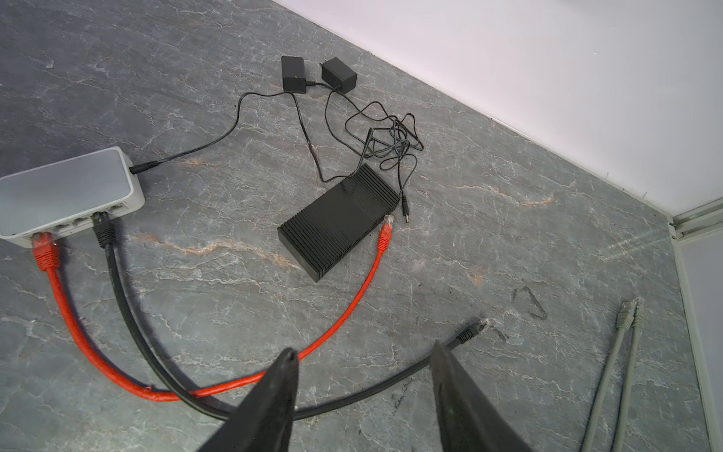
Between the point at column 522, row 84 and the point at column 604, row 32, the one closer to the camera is the point at column 604, row 32.
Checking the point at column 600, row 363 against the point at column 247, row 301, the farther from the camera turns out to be the point at column 600, row 363.
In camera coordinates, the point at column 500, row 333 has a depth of 29.9 centimeters.
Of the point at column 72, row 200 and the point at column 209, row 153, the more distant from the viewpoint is the point at column 209, row 153.
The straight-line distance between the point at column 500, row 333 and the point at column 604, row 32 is 41.8 centimeters.
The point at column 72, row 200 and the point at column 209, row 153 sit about 13.3 centimeters from each other.
